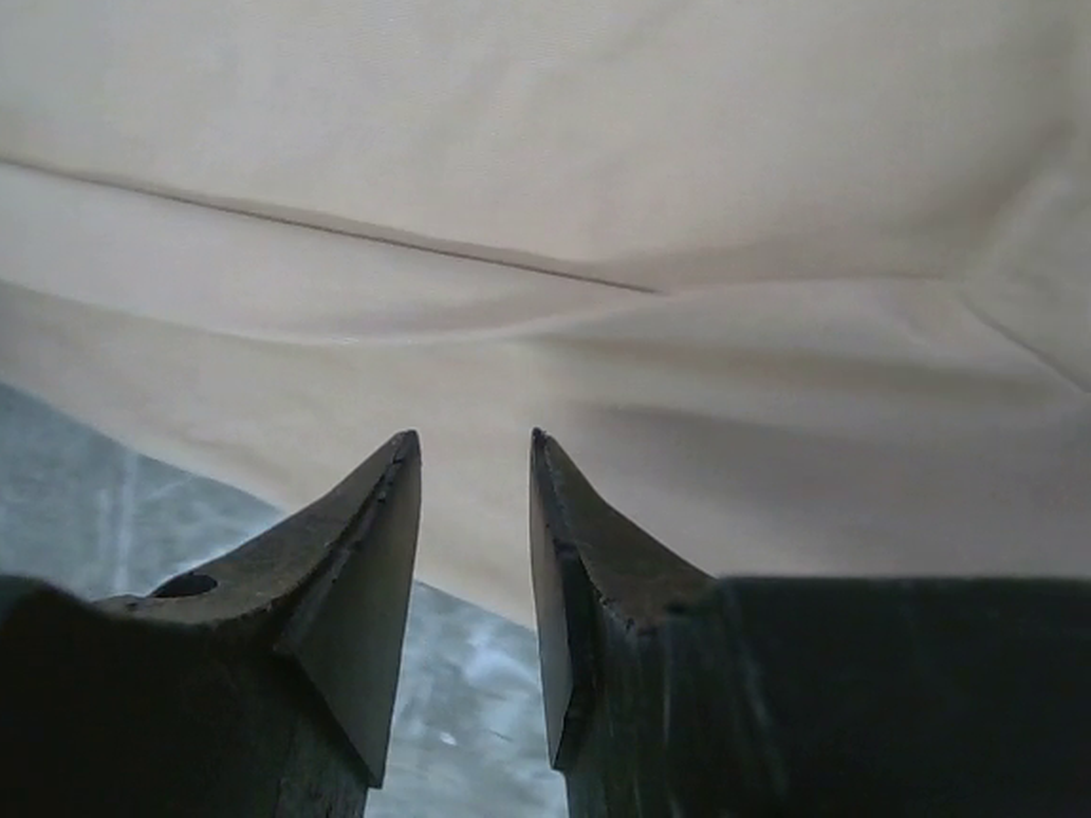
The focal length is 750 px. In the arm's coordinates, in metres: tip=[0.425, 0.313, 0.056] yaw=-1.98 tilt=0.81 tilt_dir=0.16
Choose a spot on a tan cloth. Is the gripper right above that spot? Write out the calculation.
Tan cloth: at (708, 192)
Spot straight below the gripper: (553, 406)
Gap right in the image ≈ 0.035 m
Gap up in the image ≈ 0.050 m
Image right, in the arm's axes = (cos(yaw), sin(yaw)) = (cos(-1.98), sin(-1.98)) = (-0.398, -0.917)
Image up, in the arm's axes = (-sin(yaw), cos(yaw)) = (0.917, -0.398)
Move = gap right · image right + gap up · image up = 0.035 · (-0.398, -0.917) + 0.050 · (0.917, -0.398) = (0.032, -0.052) m
New position = tip + move = (0.425, 0.313) + (0.032, -0.052) = (0.457, 0.261) m
Length of the move = √(0.032² + (-0.052)²) = 0.061 m
Lined up (within 0.02 m)? 0.061 ≥ 0.02, so no
